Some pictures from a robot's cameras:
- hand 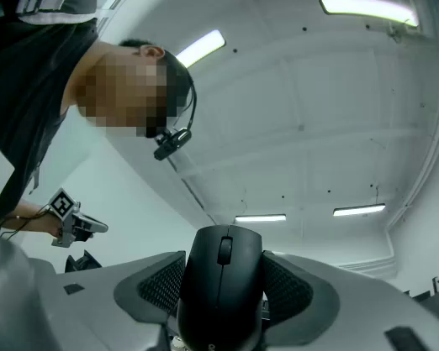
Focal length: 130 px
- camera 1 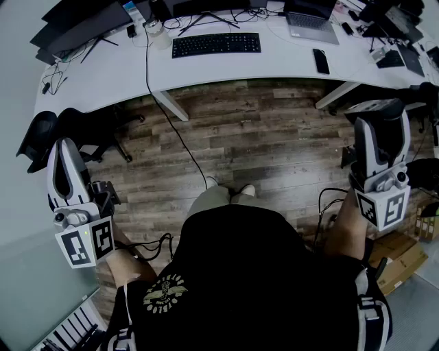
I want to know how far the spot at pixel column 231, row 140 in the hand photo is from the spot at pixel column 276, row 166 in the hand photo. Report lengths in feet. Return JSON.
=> {"result_ft": 3.5}
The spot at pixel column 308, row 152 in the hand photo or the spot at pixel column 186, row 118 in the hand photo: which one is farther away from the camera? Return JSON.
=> {"result": "spot at pixel column 186, row 118 in the hand photo"}
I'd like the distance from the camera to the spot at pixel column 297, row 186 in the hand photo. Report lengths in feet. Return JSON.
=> {"result_ft": 8.4}
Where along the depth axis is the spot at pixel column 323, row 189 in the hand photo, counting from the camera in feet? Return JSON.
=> {"result_ft": 7.8}
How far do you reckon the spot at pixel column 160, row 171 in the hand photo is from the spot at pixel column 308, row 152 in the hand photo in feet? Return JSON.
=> {"result_ft": 10.3}
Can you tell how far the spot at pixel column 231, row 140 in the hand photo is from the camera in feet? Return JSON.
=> {"result_ft": 8.1}
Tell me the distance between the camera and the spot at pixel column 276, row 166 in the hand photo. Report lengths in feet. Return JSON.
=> {"result_ft": 8.2}
